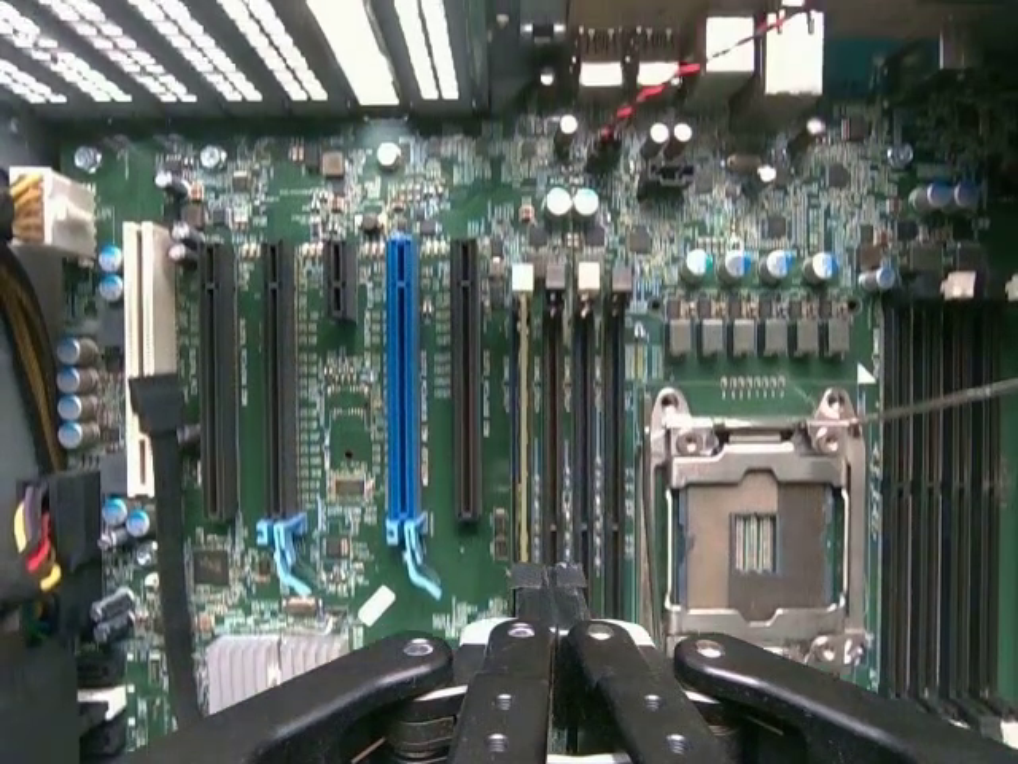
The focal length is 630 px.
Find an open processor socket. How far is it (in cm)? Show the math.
Location: (756, 526)
Edges: (666, 531), (865, 528)
Apparent span = sqrt((865 - 666)**2 + (531 - 528)**2) = 199 px
Real span ~ 6.8 cm
Depth = focal length * real span / apparent span = 630 * 6.8 / 199 = 21.5 cm
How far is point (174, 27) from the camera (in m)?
0.15
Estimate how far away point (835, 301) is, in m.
0.21
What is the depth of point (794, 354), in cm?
20.7
